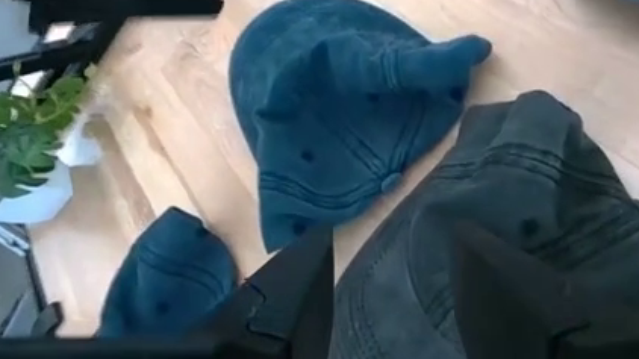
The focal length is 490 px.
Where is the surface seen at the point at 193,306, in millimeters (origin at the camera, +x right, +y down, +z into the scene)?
(-101, 102, 401)

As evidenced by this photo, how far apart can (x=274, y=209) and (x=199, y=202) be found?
0.488 feet

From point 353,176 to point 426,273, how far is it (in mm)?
103

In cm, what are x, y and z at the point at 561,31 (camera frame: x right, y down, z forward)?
(14.9, -9.2, 29.2)

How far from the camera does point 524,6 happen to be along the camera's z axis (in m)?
0.309

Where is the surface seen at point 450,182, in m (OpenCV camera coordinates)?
(0.074, 0.002, 0.275)

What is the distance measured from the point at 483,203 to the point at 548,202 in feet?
0.101

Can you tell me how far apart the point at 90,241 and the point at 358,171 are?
35.1 cm

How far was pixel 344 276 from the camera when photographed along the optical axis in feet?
1.032

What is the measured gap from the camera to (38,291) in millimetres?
576

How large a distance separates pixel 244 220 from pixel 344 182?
0.370ft

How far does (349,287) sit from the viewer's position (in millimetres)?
300

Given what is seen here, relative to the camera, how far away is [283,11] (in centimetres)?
39.3

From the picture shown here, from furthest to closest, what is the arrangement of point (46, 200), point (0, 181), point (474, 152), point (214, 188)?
point (46, 200), point (0, 181), point (214, 188), point (474, 152)

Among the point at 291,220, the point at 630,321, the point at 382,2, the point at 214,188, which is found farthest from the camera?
the point at 214,188

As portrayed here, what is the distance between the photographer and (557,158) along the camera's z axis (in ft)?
0.774

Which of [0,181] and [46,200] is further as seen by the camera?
[46,200]

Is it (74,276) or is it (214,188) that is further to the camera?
(74,276)

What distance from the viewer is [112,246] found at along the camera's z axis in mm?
514

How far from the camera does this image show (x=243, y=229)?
0.409 m

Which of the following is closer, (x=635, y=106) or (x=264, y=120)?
(x=635, y=106)

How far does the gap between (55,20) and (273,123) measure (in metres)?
0.162

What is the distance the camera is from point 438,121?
1.033ft
